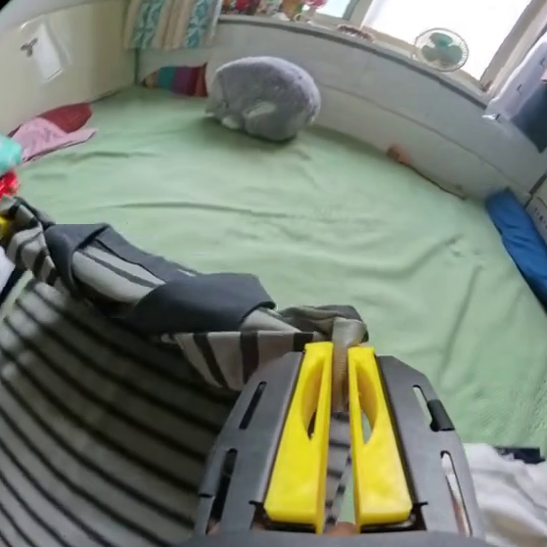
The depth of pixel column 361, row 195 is 0.814 m.
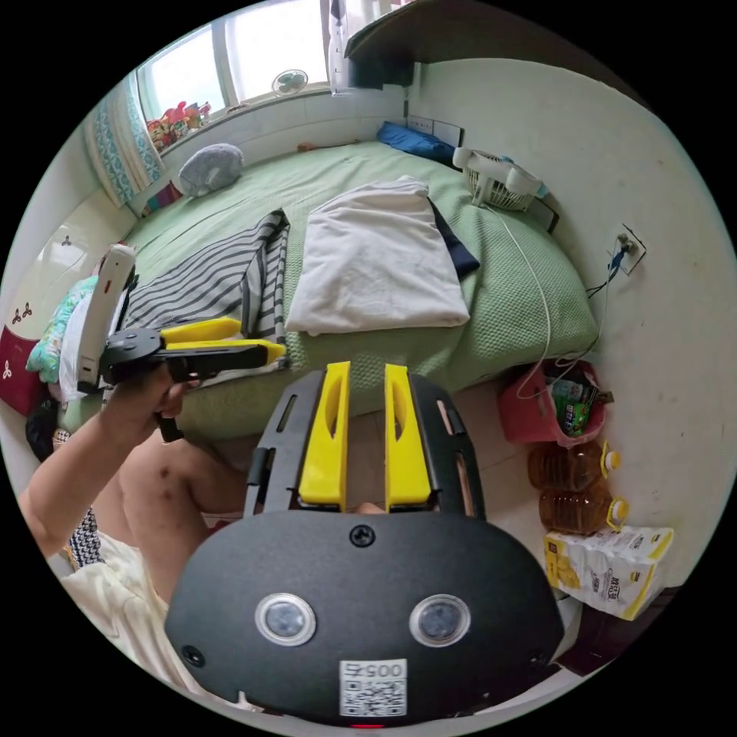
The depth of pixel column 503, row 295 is 0.343 m.
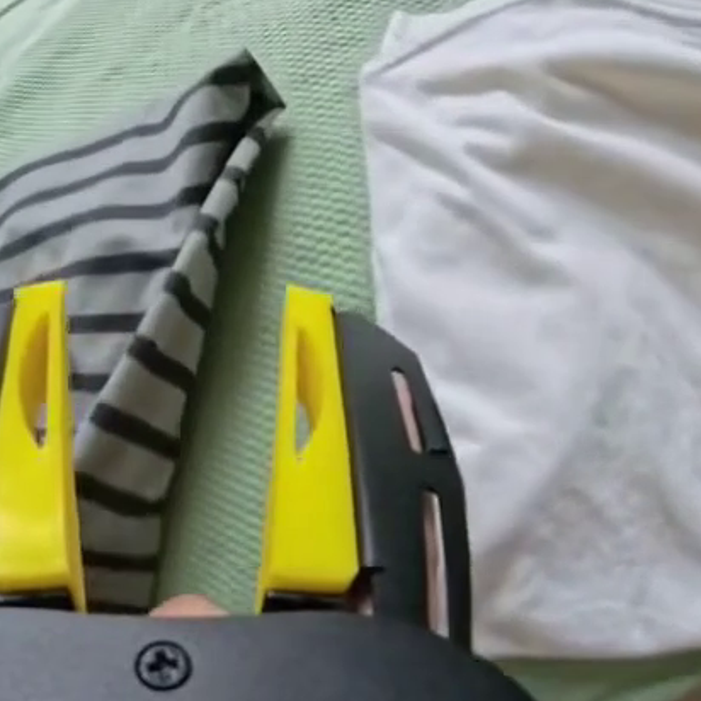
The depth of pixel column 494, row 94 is 0.237 m.
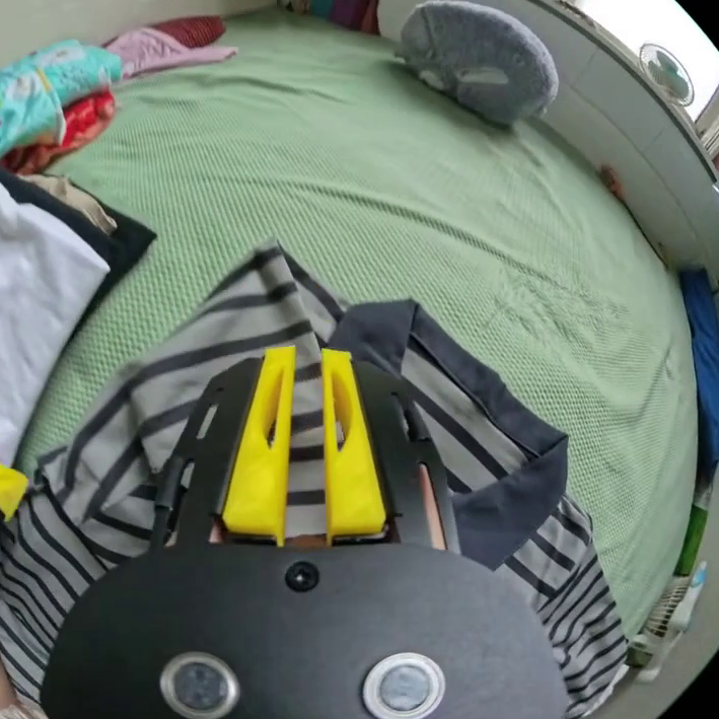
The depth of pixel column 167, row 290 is 0.227 m.
